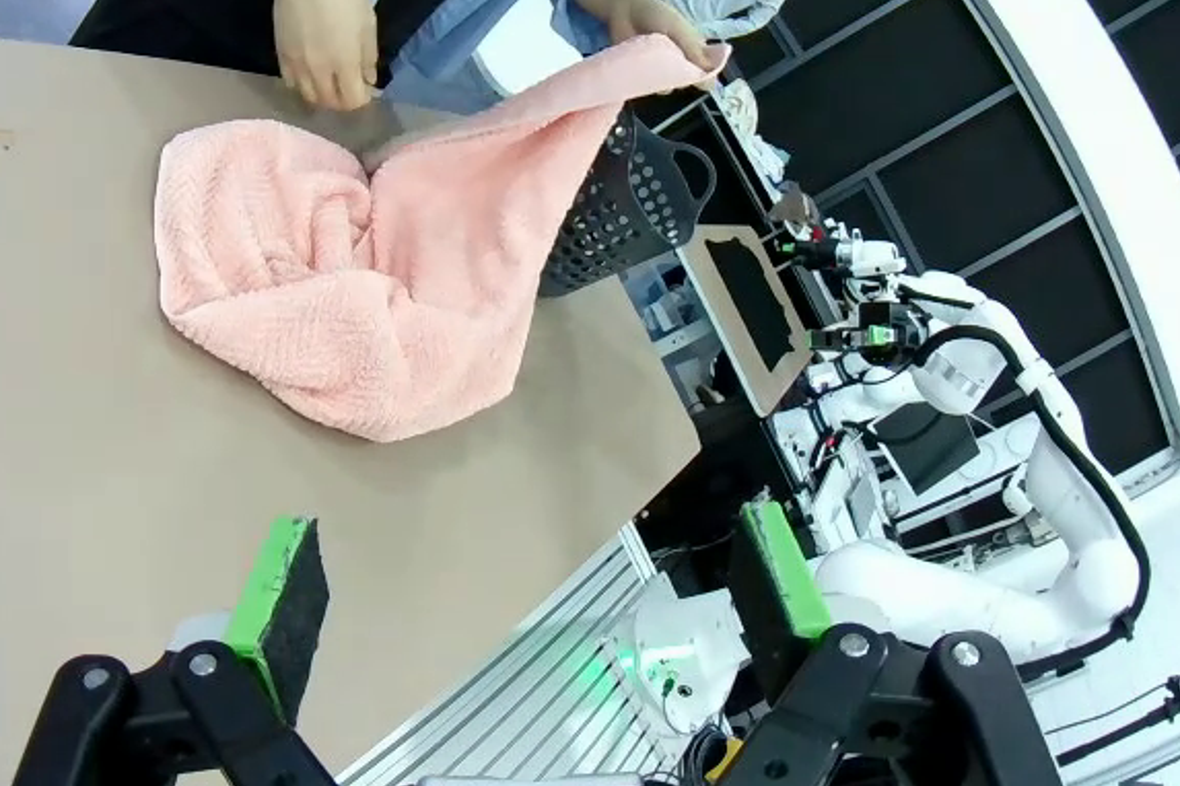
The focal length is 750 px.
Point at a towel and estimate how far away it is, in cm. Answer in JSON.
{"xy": [369, 276], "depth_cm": 56.8}
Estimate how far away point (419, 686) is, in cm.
51.8
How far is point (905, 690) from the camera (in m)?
0.094
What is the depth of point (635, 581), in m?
1.115
